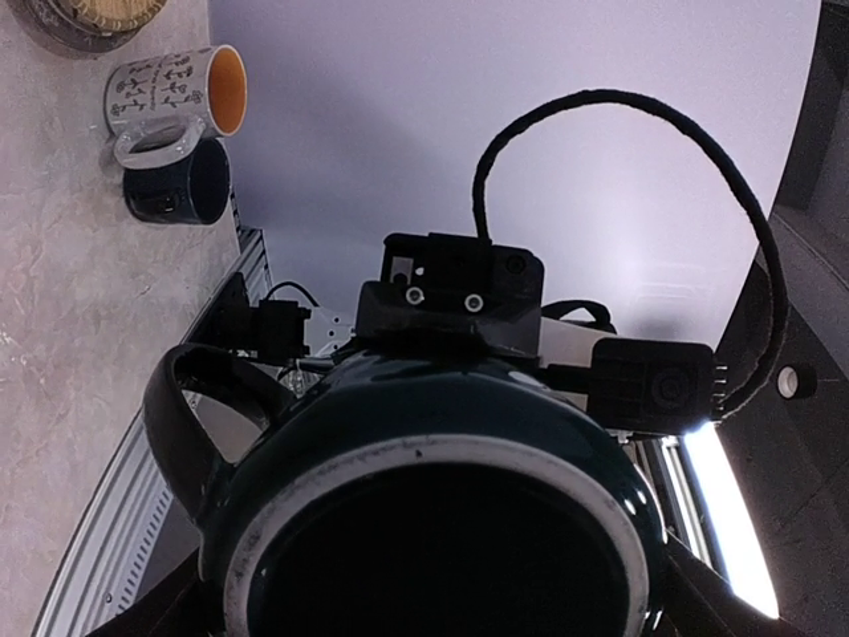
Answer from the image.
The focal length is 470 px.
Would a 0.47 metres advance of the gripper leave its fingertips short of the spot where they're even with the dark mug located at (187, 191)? no
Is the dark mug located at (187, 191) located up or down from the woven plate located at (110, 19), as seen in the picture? down
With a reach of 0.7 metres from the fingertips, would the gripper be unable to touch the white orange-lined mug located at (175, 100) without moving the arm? no
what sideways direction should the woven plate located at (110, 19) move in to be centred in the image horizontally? right
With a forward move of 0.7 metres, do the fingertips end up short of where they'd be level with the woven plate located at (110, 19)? no
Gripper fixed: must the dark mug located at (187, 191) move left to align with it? no
